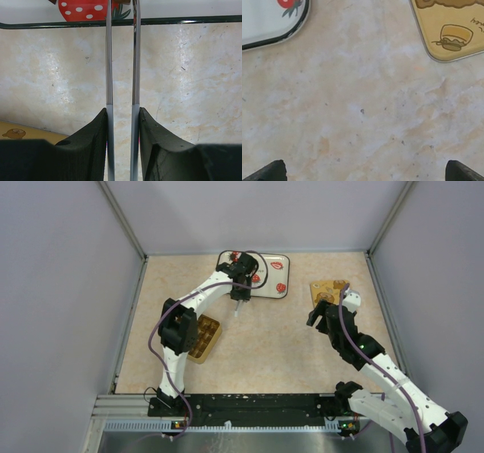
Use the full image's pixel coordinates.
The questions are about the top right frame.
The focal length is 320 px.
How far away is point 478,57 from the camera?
323 millimetres

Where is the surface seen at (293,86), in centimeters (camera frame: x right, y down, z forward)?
(-8.2, -0.5, 38.5)

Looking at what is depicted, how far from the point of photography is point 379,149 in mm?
331

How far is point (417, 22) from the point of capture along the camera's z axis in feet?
1.17

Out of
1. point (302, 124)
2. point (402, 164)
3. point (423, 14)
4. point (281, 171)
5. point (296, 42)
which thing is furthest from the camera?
point (296, 42)

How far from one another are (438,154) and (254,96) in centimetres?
23.3

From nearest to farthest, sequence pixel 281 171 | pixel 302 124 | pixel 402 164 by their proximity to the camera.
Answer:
pixel 281 171 < pixel 402 164 < pixel 302 124

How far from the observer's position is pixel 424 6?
34.4 centimetres

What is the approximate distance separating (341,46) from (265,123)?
12.8 centimetres

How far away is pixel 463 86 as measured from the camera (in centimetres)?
32.1

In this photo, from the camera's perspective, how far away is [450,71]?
32.9 centimetres

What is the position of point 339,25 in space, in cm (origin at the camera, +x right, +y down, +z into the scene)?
(-2.7, -7.5, 38.7)

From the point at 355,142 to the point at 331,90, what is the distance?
6.7 cm

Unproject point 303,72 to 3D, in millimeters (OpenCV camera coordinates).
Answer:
(-69, -20, 385)

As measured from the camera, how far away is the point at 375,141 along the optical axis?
1.098 ft

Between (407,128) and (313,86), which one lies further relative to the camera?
(313,86)

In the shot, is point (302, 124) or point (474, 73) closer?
point (474, 73)

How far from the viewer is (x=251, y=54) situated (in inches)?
16.43

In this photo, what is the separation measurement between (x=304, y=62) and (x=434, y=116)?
168 mm

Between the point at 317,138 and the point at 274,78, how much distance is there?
0.10 m

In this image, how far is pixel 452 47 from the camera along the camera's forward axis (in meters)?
0.32

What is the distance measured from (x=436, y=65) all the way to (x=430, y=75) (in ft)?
0.04

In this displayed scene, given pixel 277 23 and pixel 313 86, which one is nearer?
pixel 313 86
